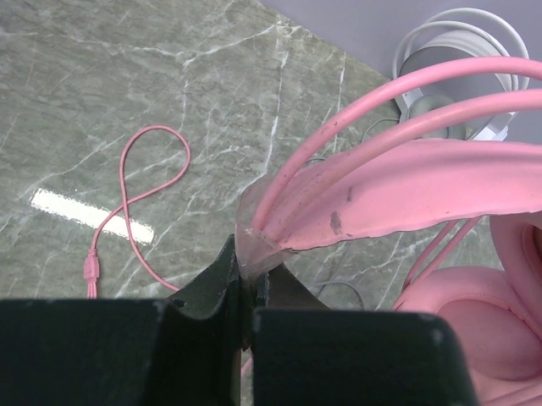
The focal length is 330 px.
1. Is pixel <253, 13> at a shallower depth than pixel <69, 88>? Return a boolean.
False
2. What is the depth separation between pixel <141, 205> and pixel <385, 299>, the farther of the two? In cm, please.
9.5
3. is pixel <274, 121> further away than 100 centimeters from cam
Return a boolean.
False
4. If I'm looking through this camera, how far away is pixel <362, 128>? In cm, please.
52.7
